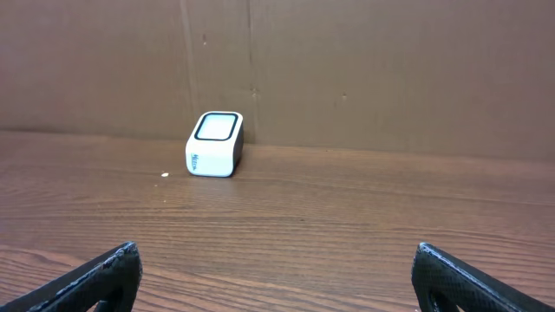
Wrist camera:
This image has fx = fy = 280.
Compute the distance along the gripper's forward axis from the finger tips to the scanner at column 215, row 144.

About 396 mm.

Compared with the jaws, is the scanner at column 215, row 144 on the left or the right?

Left.

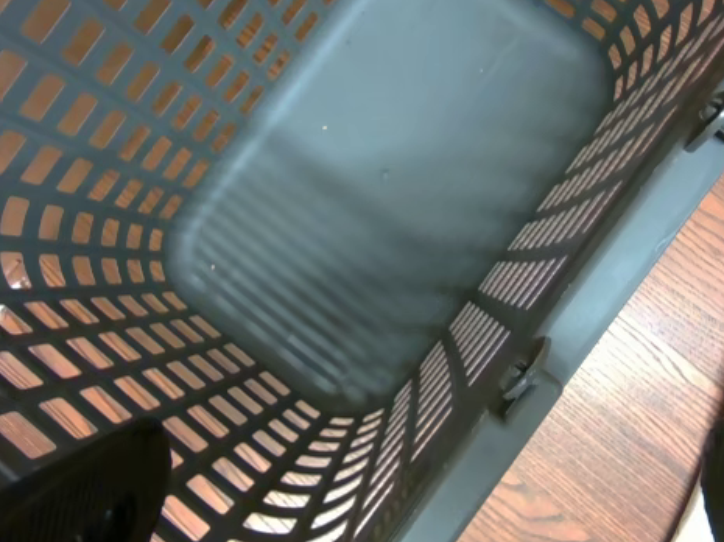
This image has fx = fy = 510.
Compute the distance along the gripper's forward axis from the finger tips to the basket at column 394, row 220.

About 315 mm.

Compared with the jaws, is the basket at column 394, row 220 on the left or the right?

Left.

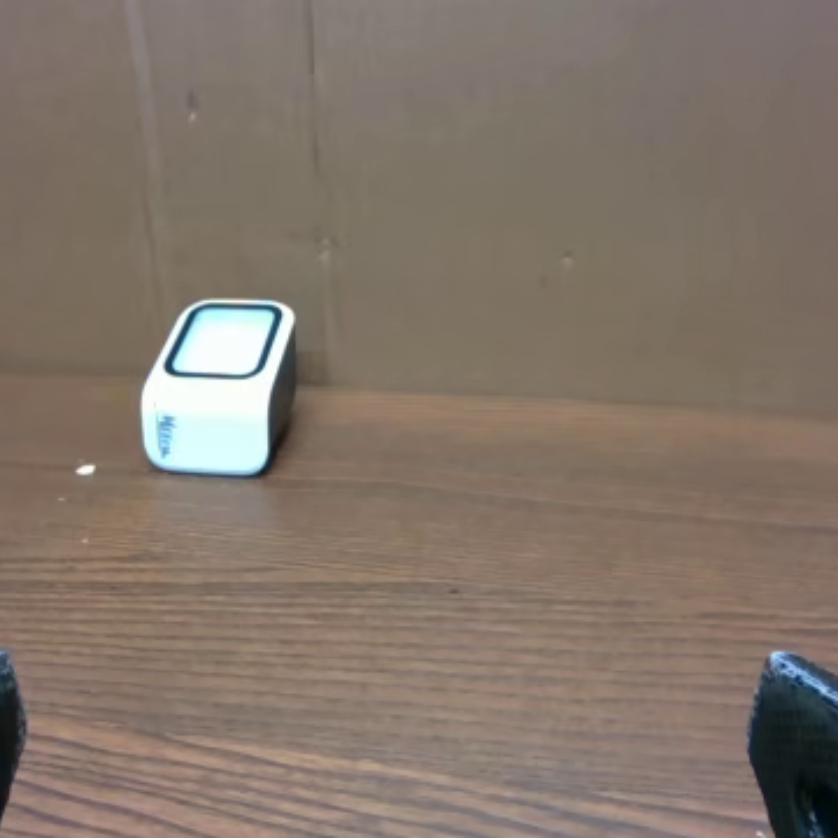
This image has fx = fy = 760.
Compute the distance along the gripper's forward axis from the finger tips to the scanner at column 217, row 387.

About 396 mm.

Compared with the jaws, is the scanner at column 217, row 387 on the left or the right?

Left.

